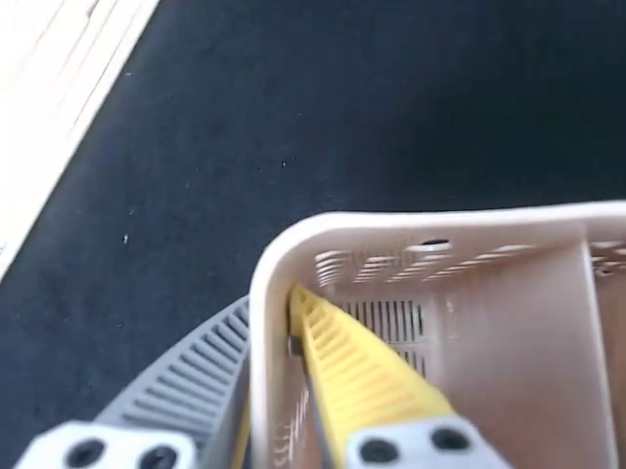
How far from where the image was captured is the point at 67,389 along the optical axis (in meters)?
0.244

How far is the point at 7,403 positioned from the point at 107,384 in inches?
2.25

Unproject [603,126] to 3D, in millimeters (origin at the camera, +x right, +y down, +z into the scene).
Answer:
(165, -61, 251)

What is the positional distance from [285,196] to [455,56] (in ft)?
0.406

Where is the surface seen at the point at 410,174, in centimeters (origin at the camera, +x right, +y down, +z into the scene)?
(5.5, -3.4, 25.0)

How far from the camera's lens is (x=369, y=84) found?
24.8 centimetres

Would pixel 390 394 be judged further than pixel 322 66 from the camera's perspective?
No

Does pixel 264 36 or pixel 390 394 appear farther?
pixel 264 36

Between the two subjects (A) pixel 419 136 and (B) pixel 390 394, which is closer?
(B) pixel 390 394

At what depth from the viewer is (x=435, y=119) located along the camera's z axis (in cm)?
25.0

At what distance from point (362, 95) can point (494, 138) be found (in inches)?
3.11

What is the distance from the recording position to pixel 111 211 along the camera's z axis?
0.242 meters

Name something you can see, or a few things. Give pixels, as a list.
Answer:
- basket (411, 223)

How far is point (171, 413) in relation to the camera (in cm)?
8.7

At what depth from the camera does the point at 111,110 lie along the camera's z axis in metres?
0.243

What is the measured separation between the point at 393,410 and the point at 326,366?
2.0 cm

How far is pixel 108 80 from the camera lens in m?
0.243

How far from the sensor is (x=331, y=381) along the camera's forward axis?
3.83 inches
